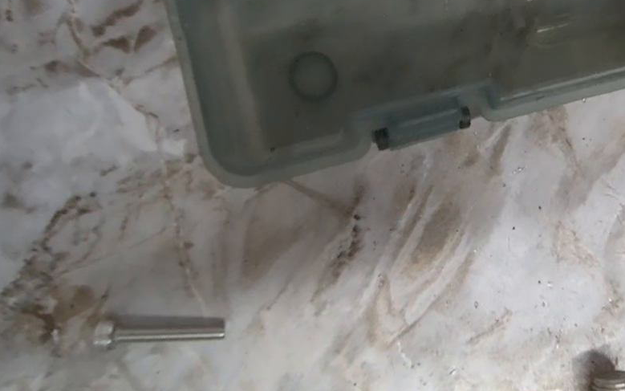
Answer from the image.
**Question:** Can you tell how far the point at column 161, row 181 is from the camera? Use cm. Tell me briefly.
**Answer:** I'd estimate 18.8 centimeters.

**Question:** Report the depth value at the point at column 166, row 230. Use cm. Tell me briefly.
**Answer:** It's roughly 18.8 centimeters from the lens.

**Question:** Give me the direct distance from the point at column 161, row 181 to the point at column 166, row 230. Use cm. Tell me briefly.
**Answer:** I get 1.4 centimeters.

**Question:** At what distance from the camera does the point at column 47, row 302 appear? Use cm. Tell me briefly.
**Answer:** Maybe 19.1 centimeters.

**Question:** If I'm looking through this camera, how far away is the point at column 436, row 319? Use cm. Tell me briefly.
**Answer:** The camera is 18.5 centimeters from the point at column 436, row 319.

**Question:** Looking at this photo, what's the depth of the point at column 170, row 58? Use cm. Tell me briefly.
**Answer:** The camera is 18.6 centimeters from the point at column 170, row 58.

